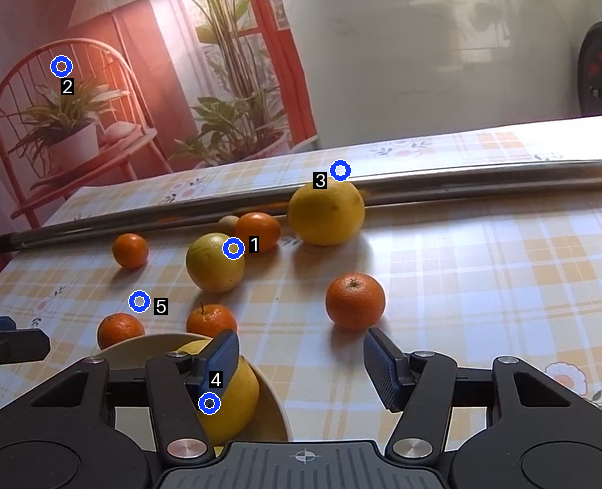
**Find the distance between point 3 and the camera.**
I'd say 16.5 inches.

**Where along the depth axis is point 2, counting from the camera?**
Somewhere near 29.2 inches.

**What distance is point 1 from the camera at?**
Its depth is about 11.5 inches.

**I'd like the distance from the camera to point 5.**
12.8 inches or so.

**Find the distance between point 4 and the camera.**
The camera is 3.8 inches from point 4.

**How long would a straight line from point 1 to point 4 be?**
Looks like 7.9 inches.

